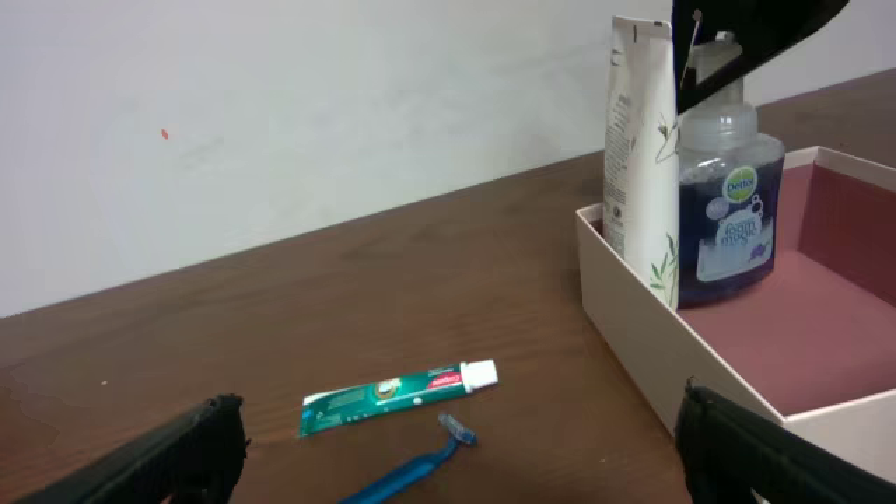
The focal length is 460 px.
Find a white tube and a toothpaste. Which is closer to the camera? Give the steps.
White tube: pixel (641, 118), depth ≈ 23.5 cm
Toothpaste: pixel (333, 408), depth ≈ 32.3 cm
Depths: 23.5 < 32.3
Closer: white tube
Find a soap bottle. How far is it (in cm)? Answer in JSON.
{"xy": [730, 156], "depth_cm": 28.0}
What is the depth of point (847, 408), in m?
0.159
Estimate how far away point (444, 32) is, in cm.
52.8
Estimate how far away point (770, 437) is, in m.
0.073
